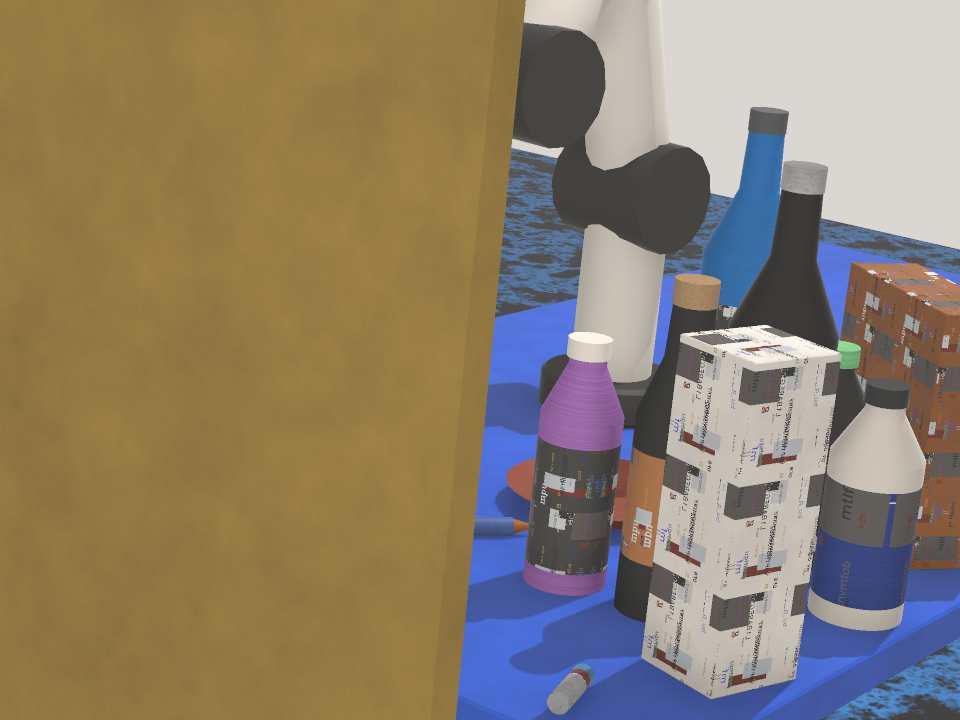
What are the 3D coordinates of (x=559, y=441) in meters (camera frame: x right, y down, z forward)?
(0.053, 0.055, 1.446)

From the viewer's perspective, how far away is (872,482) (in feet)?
4.701

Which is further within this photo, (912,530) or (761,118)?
(761,118)

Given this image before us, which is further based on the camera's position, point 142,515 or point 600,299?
point 600,299

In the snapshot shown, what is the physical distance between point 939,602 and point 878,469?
0.493ft

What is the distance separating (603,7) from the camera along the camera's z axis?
1.714 m

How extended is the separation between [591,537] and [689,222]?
46.1 cm

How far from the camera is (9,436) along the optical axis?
3.824ft

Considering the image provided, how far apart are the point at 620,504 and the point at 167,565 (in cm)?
61.1

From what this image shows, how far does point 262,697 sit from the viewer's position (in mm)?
1076

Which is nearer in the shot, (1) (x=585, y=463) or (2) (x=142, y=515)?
(2) (x=142, y=515)

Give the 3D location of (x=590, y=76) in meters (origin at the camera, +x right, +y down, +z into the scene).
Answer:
(0.086, -0.222, 1.683)

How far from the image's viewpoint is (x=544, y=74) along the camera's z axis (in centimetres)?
164.7

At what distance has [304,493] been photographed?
40.76 inches

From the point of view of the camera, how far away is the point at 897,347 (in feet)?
5.245

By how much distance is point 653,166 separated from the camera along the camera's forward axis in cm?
179.3

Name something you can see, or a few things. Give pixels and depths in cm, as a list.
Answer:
- battery [570,689]: 129.0 cm
- box [739,507]: 129.4 cm

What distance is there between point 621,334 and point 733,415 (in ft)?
1.875
